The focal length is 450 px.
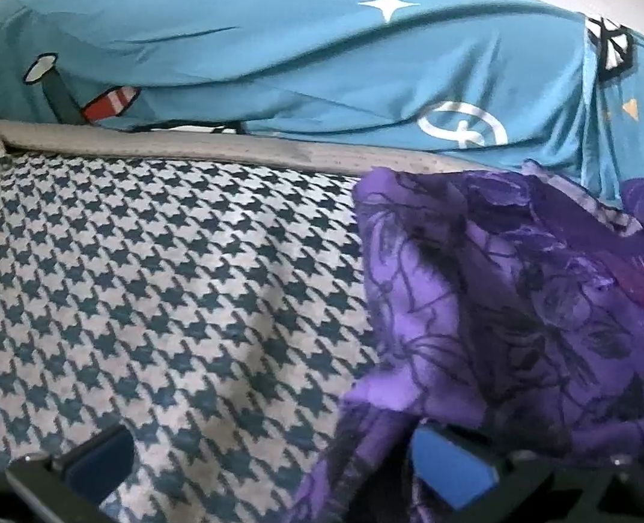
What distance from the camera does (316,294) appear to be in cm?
25.8

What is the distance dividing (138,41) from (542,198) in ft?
1.192

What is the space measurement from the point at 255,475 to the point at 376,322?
9.2 cm

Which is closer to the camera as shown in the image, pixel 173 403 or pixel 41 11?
pixel 173 403

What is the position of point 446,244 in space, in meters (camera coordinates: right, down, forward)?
(0.070, -0.011, 0.250)

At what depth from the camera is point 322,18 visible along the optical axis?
1.093 ft

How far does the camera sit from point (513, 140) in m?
0.346

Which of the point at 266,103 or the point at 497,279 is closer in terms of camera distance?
the point at 497,279

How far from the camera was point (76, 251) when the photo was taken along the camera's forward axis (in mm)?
270

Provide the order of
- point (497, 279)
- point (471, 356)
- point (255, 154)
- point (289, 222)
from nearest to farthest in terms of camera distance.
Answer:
1. point (471, 356)
2. point (497, 279)
3. point (289, 222)
4. point (255, 154)

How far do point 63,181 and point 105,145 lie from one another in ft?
0.176

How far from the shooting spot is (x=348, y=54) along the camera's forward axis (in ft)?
1.125

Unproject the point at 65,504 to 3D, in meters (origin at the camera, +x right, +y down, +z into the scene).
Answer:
(-0.046, 0.043, 0.064)

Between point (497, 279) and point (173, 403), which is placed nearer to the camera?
point (173, 403)

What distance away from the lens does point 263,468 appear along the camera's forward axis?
18.2cm

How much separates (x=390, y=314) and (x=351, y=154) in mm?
188

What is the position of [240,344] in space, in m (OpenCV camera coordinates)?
(-0.040, 0.041, 0.219)

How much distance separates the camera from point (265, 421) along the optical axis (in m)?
0.199

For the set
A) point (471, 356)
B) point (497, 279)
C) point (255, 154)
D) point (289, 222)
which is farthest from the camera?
point (255, 154)

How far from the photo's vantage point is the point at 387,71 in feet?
1.129

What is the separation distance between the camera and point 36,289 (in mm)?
244

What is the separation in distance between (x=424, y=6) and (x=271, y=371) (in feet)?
0.978

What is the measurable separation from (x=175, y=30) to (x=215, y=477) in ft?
1.174
